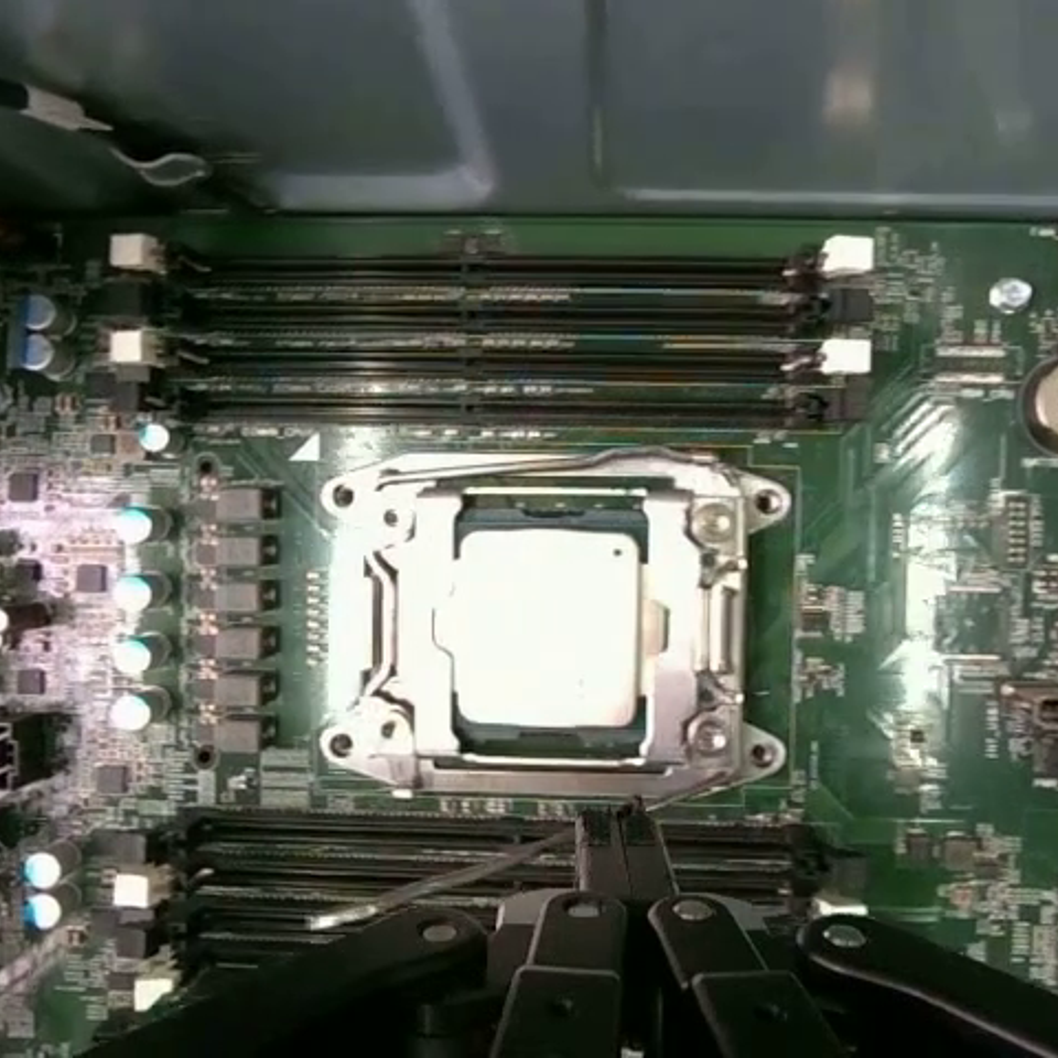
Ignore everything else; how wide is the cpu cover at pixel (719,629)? 0.090 m
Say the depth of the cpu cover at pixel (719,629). 0.187 m
